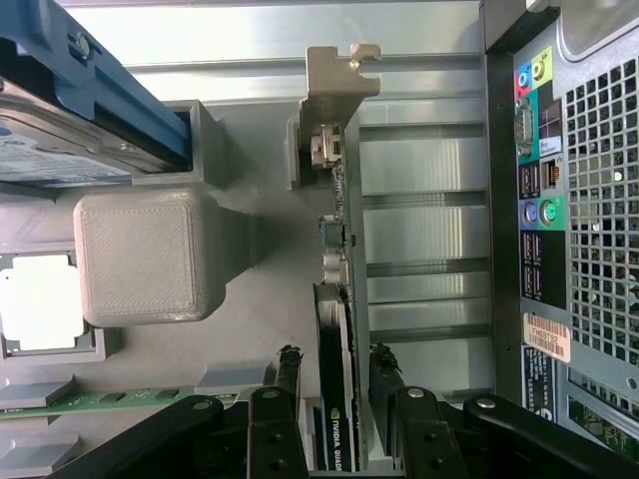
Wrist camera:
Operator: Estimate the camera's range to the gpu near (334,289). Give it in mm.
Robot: Close to 154mm.
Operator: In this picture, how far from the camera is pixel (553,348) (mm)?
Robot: Roughly 189mm from the viewpoint.
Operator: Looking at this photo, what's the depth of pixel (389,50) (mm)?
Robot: Pixel (389,50) sits about 226mm away.
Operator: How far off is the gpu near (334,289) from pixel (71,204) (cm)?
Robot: Approximately 16.0cm.
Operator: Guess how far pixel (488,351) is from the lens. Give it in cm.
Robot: The camera is 23.2cm from pixel (488,351).
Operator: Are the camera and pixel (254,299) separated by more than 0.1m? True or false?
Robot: true
